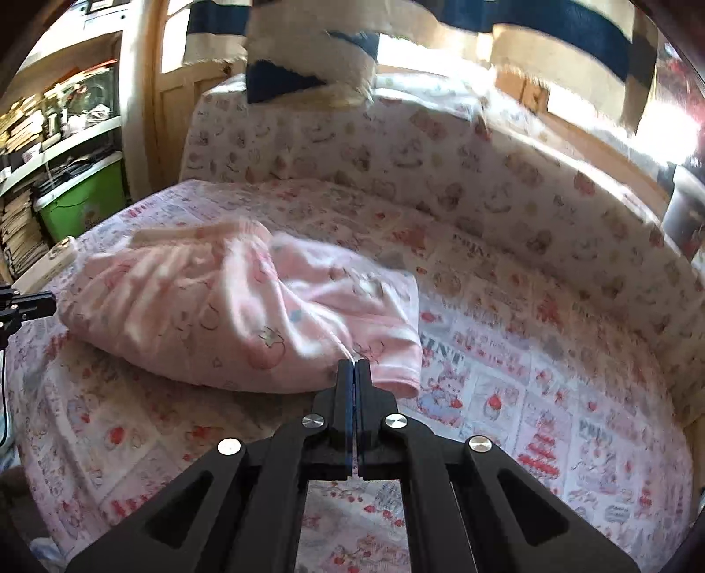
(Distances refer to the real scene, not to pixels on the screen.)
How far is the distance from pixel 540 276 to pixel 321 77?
347 mm

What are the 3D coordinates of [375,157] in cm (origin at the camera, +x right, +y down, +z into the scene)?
(3.0, -18.6, 32.8)

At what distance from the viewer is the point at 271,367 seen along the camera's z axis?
117 millimetres

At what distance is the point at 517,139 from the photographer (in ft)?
0.706

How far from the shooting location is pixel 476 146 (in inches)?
9.62

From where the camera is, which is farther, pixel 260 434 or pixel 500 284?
pixel 500 284

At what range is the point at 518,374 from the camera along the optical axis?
0.173 m

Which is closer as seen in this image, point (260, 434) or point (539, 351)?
point (260, 434)

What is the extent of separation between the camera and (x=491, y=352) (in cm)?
18.6

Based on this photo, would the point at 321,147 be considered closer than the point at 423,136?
No

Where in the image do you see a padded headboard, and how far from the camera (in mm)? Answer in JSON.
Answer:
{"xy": [441, 159], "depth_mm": 278}

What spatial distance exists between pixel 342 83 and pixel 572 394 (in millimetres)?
374

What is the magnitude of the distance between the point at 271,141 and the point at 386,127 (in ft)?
0.725

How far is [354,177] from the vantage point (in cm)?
36.6

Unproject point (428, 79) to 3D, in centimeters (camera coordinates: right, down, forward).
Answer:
(11.4, -32.4, 29.6)

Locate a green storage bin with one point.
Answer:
[84,199]

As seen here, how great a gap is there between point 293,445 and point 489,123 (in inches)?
12.83

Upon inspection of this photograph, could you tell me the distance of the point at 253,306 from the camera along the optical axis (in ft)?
0.417

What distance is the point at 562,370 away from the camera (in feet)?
0.584
